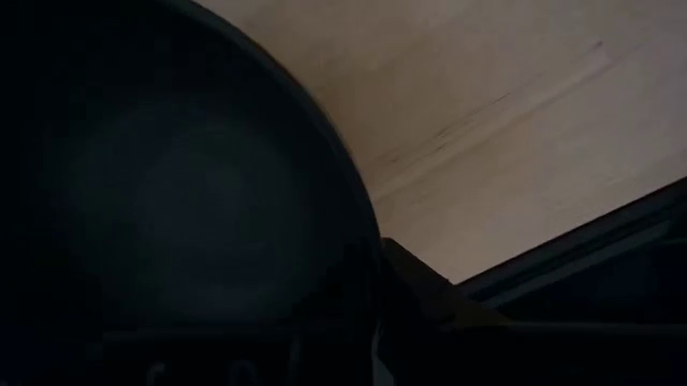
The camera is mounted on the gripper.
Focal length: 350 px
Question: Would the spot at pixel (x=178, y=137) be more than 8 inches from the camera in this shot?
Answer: nope

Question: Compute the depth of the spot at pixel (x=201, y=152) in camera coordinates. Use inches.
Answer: It's about 5.3 inches away.

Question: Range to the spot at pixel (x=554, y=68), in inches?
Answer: 5.4 inches, roughly.

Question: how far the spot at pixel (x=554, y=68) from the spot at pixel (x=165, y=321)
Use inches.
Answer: I get 7.4 inches.

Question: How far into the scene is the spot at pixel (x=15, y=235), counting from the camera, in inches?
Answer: The spot at pixel (x=15, y=235) sits about 5.0 inches away.

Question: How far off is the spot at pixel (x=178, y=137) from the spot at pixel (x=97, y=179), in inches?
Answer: Straight line: 1.5 inches.

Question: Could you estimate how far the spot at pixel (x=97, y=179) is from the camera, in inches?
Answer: It's about 5.3 inches away.

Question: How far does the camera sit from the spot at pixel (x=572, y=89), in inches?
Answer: It's about 5.5 inches away.

